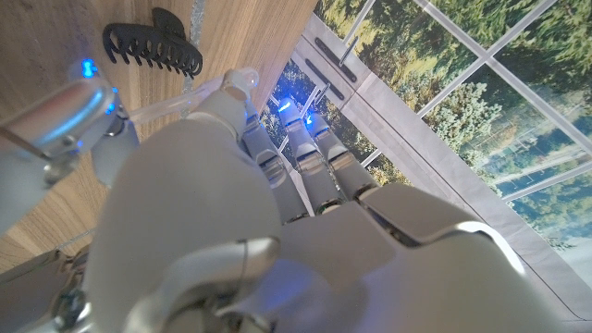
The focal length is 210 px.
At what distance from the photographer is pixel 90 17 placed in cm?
19.7

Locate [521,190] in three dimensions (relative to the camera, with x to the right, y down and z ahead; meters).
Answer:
(0.381, 0.029, 0.344)

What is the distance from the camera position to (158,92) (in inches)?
12.32

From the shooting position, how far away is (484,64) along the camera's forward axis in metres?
0.316

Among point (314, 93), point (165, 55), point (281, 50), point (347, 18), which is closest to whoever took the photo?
point (165, 55)

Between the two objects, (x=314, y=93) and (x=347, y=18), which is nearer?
(x=347, y=18)

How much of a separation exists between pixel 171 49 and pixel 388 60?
0.358m

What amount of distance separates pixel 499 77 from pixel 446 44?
0.088 m

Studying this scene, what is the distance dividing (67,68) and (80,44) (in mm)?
29

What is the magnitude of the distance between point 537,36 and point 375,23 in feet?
0.717

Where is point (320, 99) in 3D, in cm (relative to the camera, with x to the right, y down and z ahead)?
(7.0, -15.9, 50.0)

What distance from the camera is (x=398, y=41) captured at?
36.7cm

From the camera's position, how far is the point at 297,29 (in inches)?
17.29

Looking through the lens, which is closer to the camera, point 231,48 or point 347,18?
point 231,48

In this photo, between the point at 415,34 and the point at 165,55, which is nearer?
the point at 165,55

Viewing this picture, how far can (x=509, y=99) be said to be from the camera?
0.314 m

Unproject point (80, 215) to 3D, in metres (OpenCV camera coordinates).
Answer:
(-0.400, 0.077, 0.393)

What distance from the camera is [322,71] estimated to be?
0.470 meters

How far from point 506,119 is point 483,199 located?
0.136m

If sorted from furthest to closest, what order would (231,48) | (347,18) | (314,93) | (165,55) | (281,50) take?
(314,93), (281,50), (347,18), (231,48), (165,55)

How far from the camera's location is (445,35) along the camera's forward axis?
1.083ft

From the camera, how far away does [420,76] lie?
368 millimetres

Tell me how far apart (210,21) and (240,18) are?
53 mm
